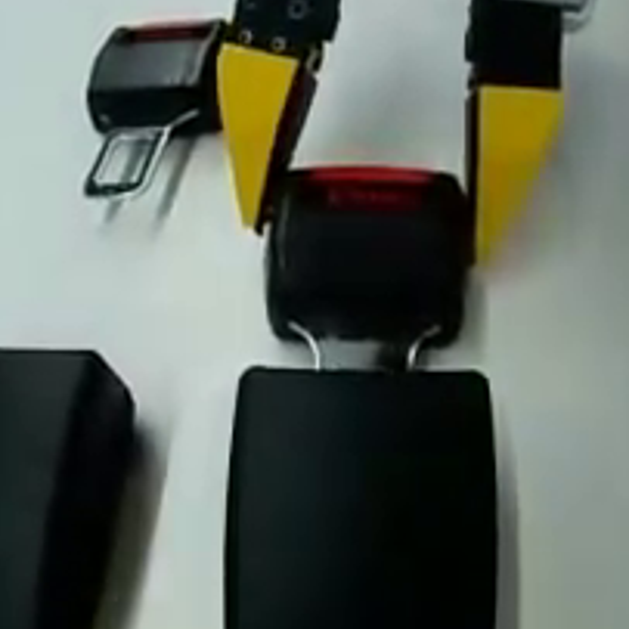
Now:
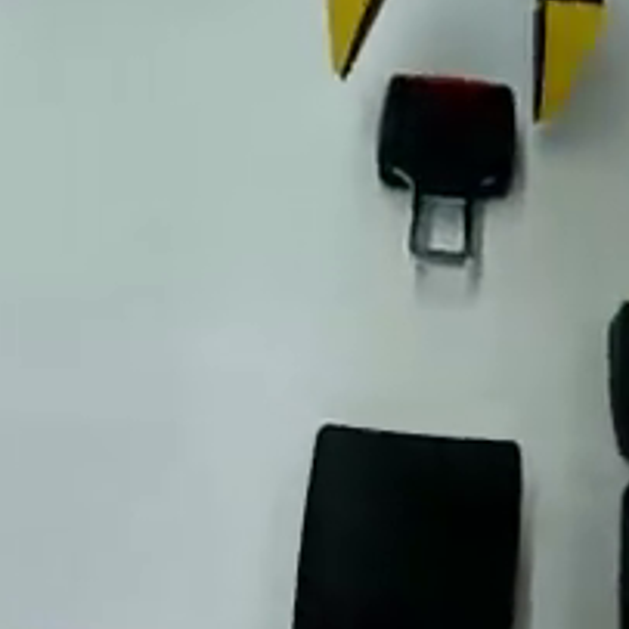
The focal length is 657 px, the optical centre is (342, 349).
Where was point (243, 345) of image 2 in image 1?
out of view
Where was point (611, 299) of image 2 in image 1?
hidden
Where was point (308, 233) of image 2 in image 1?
[33, 178]
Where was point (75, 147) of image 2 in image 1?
out of view
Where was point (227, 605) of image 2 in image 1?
out of view
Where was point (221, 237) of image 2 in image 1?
out of view
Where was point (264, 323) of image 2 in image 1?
out of view
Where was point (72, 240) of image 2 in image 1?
out of view
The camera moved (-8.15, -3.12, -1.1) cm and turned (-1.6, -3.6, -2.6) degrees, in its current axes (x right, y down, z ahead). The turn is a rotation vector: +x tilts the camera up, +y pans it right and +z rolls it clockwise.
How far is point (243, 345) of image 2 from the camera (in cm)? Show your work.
Same point in image 1: out of view, so can't triangulate
Depth by eye ≈ 20.4 cm
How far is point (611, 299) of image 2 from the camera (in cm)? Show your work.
Same point in image 1: hidden, so can't triangulate
Depth by eye ≈ 20.7 cm
